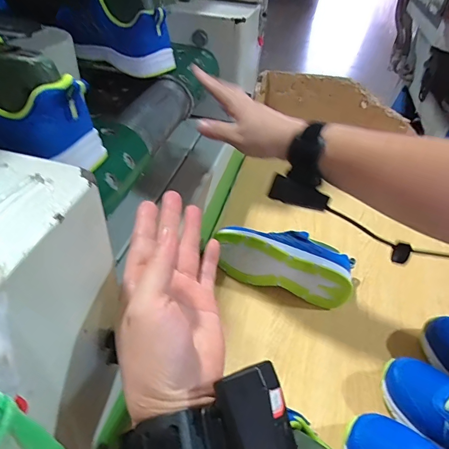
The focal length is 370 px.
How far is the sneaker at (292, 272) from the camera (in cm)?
53.5
